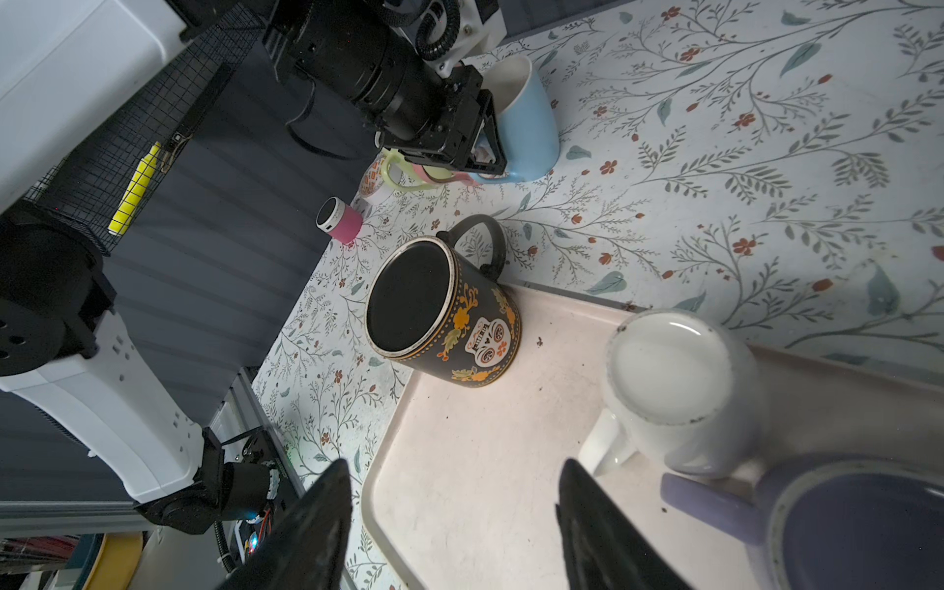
- If you extend the line from the black mug at <440, 318> through the white mug at <683, 412> beyond the white mug at <683, 412>, does it keep heading left or right horizontally?
= right
- After swapping the blue mug at <522, 107> with the white mug at <683, 412>, is the blue mug at <522, 107> on the right or left side of the white mug at <683, 412>, as seen by the camera?
= right
- Would shifting the gripper to the left, as the camera sees it, shrink its sideways misalignment with the blue mug at <522, 107>?
= no
- Measuring in pixels up from the bottom edge of the photo, is the black mug at <440, 318> at a lesser height than the white mug at <683, 412>?
= no
- If a point cloud filter discards everything beyond a cutoff distance, which of the black mug at <440, 318> or the white mug at <683, 412> could survive while the other is cut?
= the white mug
